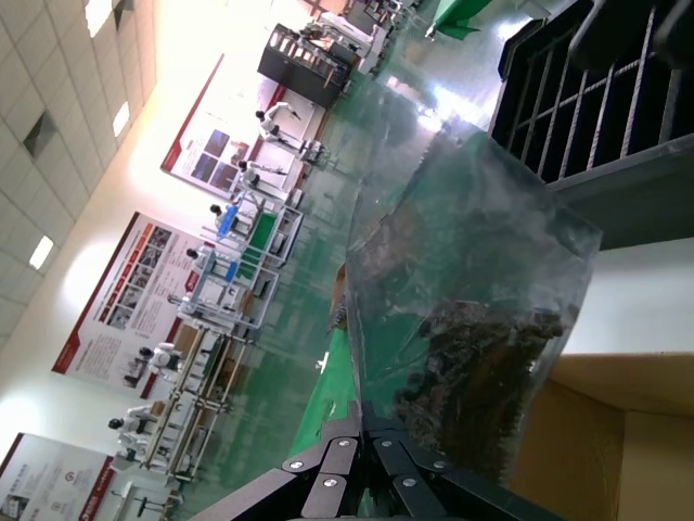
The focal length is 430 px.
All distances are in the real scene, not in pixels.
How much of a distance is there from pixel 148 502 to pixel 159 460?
2.513 feet

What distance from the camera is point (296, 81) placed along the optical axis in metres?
7.305

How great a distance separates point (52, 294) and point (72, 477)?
8.569 feet

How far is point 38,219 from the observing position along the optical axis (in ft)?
17.972

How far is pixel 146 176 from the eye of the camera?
22.820 feet

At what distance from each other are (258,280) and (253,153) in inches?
92.10

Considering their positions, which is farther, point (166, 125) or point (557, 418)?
point (166, 125)

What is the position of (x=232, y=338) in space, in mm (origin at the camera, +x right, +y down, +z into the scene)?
(-1595, 1135, 6088)

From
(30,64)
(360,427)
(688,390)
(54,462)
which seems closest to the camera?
(360,427)

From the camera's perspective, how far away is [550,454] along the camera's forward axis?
361 mm

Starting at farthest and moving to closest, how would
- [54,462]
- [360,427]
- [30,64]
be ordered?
1. [54,462]
2. [30,64]
3. [360,427]

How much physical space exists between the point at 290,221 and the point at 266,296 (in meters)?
1.156

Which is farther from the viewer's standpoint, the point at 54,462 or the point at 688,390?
the point at 54,462

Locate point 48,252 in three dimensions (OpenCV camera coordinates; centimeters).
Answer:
(-427.0, -9.2, 607.9)

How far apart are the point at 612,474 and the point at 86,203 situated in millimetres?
7658

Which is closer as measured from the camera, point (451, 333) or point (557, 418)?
point (451, 333)

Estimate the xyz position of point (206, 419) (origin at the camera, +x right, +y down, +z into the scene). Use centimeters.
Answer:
(-194.0, 226.6, 597.5)

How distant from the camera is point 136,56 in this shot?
6196 millimetres

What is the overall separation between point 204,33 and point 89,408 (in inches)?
247.88

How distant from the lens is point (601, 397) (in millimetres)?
381

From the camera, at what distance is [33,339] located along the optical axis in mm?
6128

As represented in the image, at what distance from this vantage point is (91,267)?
6.487 meters

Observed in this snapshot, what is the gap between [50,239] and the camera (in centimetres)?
600.3
